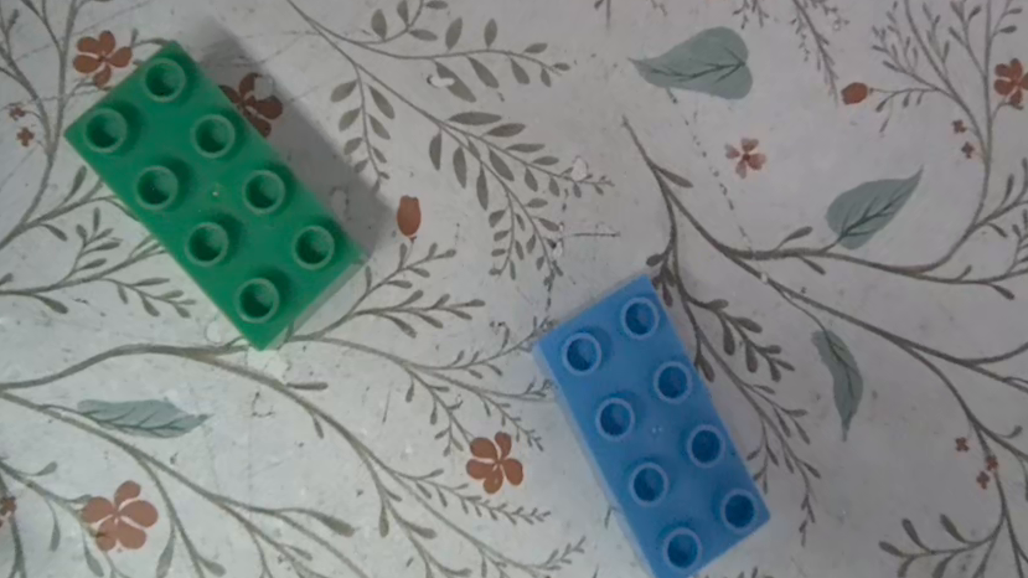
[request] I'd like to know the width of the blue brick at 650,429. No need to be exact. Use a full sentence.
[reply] The width across the blue brick at 650,429 works out to 0.03 m.
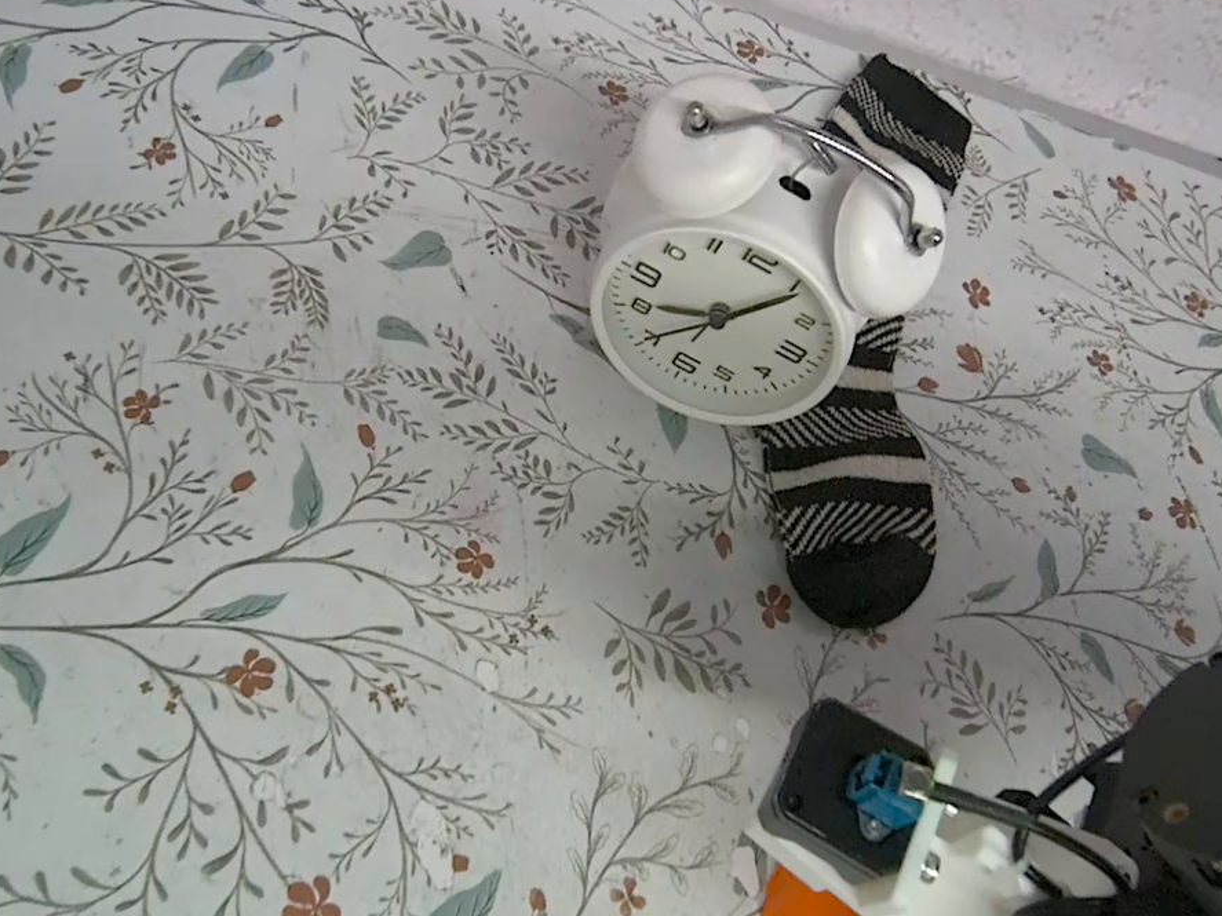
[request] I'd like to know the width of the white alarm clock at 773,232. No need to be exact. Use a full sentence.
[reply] The width across the white alarm clock at 773,232 works out to 0.10 m.
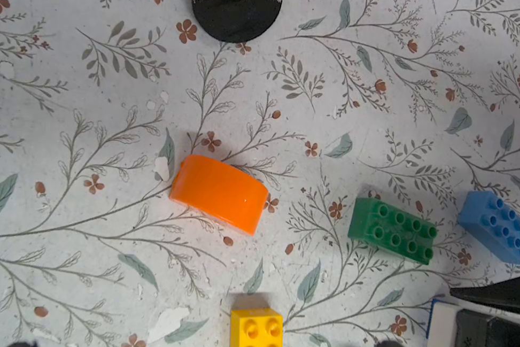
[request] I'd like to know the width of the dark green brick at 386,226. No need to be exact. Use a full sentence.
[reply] The width across the dark green brick at 386,226 works out to 0.03 m.
